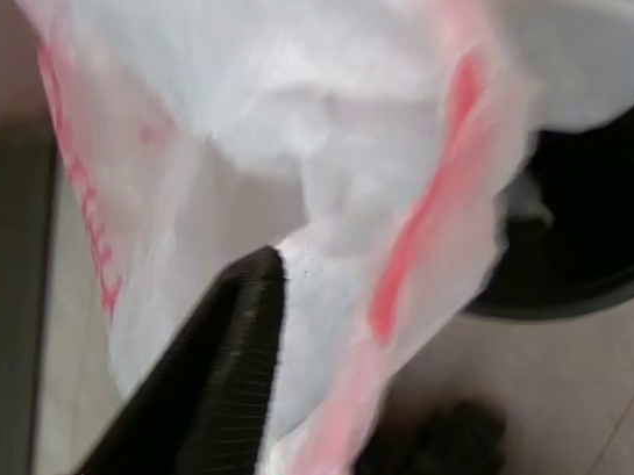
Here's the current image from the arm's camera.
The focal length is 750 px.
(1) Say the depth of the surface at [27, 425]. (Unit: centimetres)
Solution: 109.4 centimetres
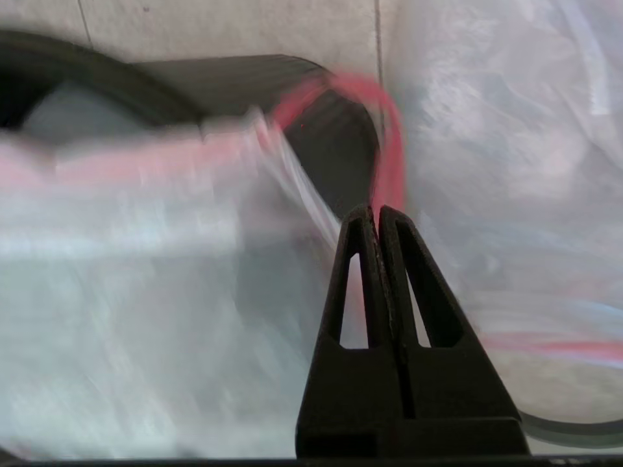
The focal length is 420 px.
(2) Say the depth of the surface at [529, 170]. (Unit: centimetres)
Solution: 27.0 centimetres
